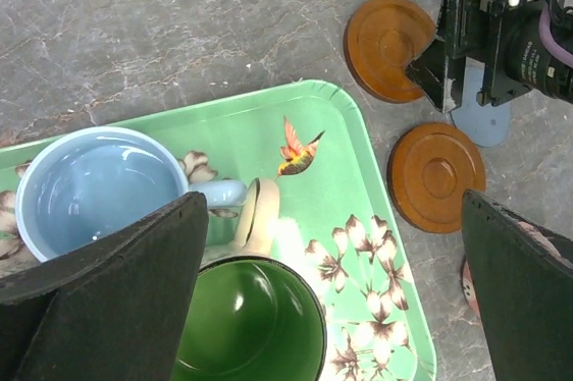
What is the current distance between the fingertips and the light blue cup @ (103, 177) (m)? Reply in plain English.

Distance from the fingertips to the light blue cup @ (103, 177): 0.243 m.

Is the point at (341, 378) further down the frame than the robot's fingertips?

Yes.

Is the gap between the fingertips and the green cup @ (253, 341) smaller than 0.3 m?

Yes.

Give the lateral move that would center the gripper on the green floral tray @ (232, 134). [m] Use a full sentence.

To line the gripper up with the green floral tray, it needs to move 0.085 m left.

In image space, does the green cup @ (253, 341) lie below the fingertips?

Yes.

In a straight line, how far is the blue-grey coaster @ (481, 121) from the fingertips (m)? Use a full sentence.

The gap from the gripper tips to the blue-grey coaster is around 0.363 m.

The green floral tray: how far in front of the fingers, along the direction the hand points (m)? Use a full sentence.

The fingertips would draw even with the green floral tray after a forward move of 0.162 m.

